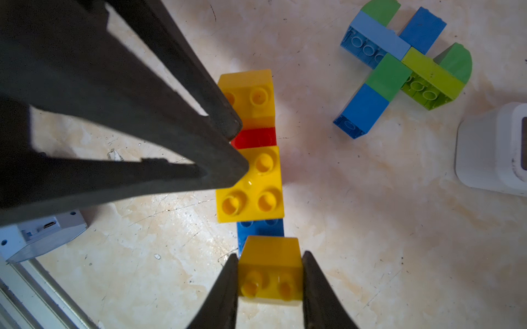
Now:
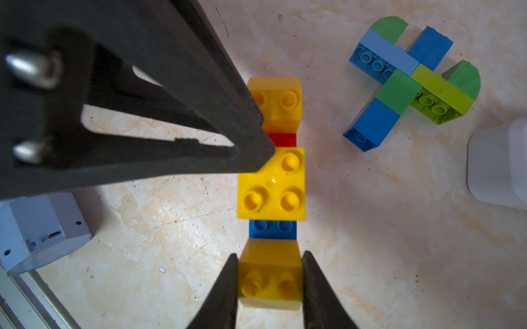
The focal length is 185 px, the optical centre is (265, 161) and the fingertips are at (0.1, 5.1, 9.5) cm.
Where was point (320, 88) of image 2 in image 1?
[311, 74]
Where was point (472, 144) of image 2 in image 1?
[462, 129]
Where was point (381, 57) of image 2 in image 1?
[372, 41]
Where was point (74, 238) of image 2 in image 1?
[70, 228]
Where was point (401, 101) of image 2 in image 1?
[391, 86]
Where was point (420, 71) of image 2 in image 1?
[411, 55]
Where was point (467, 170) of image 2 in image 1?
[456, 155]
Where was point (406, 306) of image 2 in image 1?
[392, 286]
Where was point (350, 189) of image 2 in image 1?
[339, 176]
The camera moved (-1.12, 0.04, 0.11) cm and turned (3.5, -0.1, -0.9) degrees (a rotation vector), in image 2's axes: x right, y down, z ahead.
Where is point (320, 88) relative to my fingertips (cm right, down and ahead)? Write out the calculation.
Match in image 1: (311, 74)
Lens distortion: small
Without the rotation = (311, 74) rotated by (-3.5, 0.1, 0.9) degrees = (311, 88)
Parallax in x = 311 − 320 = -9 px, too small to triangulate
Depth by eye ≈ 23.0 cm
Right of the camera ≈ 6.8 cm
Down from the camera ≈ -8.5 cm
Offset = (right, down, depth) − fingertips = (6.8, -8.5, 23.0) − (0.1, 5.1, 9.5) = (6.7, -13.6, 13.5) cm
Is that point where the fingertips would close? no
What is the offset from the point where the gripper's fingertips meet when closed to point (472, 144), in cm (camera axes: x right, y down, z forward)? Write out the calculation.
Match in image 1: (462, 129)
Lens distortion: small
Without the rotation = (462, 129) rotated by (-3.5, 0.1, 0.9) degrees = (461, 144)
Parallax in x = 461 − 472 = -11 px
Pixels from centre = 461 − 265 = 196 px
Depth = (focal length × move right − pixels from centre × move ahead) ÷ parallax = (185 × (-1.12) − 196 × 0.11) ÷ (-11) = (-207.2 − 21.56) ÷ (-11) = -228.76 ÷ (-11) = 20.8 cm
Right of the camera ≈ 23.4 cm
Down from the camera ≈ -1.8 cm
Offset = (right, down, depth) − fingertips = (23.4, -1.8, 20.8) − (0.1, 5.1, 9.5) = (23.3, -6.9, 11.3) cm
Is that point where the fingertips would close? no
